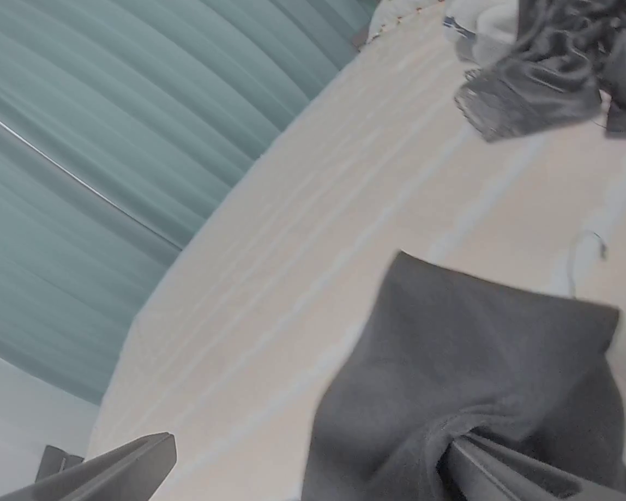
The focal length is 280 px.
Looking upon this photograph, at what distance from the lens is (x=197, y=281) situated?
1.987ft

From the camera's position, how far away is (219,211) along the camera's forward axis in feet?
3.168

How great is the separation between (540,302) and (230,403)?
0.854ft

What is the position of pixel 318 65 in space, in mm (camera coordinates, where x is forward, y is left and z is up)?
(1247, -33, 887)

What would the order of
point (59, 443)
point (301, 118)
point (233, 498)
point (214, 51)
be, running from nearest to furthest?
point (233, 498) → point (301, 118) → point (214, 51) → point (59, 443)

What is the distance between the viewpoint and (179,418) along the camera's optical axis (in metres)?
0.290

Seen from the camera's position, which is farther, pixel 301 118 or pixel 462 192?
pixel 301 118

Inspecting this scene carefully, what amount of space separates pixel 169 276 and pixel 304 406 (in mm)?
984

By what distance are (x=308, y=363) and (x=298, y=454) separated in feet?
0.224

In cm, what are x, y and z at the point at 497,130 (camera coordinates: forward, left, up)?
(19.8, -14.5, 9.9)

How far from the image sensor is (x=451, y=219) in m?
0.193

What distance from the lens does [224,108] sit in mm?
1221

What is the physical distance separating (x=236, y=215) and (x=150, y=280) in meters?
1.075

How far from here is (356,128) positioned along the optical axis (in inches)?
17.68

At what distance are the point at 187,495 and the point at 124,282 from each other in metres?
1.566

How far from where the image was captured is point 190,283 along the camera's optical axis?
65.2 centimetres

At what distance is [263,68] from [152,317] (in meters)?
1.155

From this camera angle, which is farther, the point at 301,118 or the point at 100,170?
the point at 100,170

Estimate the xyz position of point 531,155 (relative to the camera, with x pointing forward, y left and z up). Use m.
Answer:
(0.172, -0.156, 0.073)

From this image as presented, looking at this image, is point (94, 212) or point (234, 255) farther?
point (94, 212)

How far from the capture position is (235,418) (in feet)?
0.720

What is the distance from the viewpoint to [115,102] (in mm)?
1057

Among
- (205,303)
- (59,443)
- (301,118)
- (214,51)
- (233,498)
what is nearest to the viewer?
(233,498)
